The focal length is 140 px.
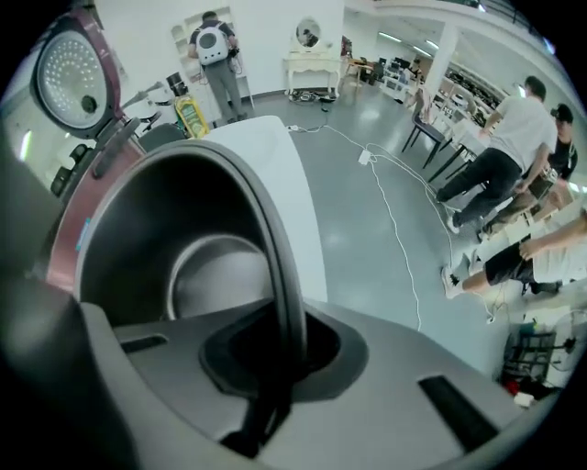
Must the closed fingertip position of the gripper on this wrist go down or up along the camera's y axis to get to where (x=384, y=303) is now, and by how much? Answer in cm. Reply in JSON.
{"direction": "down", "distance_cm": 44.1}

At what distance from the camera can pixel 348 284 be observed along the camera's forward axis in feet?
2.755

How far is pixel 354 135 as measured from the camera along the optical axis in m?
1.470

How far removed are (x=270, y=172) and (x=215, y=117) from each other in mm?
2818

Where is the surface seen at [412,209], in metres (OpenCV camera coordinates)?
(1.105, -0.191, 1.035)

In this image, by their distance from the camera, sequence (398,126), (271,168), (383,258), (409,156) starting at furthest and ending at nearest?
(398,126) > (409,156) > (383,258) > (271,168)

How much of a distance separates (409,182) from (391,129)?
1.150m

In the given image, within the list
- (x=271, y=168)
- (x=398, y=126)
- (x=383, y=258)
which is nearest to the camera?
(x=271, y=168)

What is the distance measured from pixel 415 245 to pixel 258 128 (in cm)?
130.8

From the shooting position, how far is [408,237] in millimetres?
941

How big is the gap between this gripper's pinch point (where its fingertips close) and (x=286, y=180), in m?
0.204

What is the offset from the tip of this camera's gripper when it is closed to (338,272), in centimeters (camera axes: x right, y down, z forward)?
(31.6, 22.4, 76.6)

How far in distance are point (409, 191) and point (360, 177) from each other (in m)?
0.540

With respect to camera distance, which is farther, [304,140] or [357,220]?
[304,140]

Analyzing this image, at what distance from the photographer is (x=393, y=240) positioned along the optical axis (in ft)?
3.070

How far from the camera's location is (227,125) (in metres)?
0.353

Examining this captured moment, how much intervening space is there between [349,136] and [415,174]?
903mm

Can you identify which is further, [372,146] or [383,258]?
[372,146]

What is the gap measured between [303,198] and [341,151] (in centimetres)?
146.5

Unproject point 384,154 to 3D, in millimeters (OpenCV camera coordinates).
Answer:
(1078, -885, 1322)

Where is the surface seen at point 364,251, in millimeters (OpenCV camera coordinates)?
(515, 153, 916)

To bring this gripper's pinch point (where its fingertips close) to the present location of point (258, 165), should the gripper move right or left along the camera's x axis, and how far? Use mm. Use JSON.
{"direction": "left", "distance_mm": 64}

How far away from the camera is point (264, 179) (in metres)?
0.253

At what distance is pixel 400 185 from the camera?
1.140 metres

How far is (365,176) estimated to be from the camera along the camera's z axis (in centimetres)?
118.3

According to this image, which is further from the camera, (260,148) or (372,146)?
(372,146)

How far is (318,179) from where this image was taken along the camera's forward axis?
118.2 centimetres
